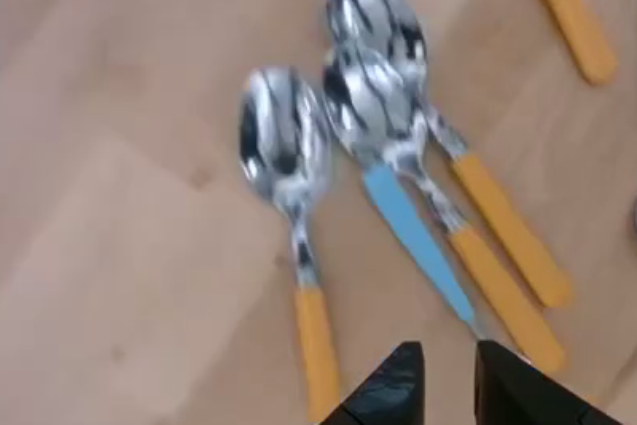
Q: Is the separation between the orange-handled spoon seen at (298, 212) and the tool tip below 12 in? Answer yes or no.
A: Yes.
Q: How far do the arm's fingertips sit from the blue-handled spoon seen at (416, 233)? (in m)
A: 0.146 m.
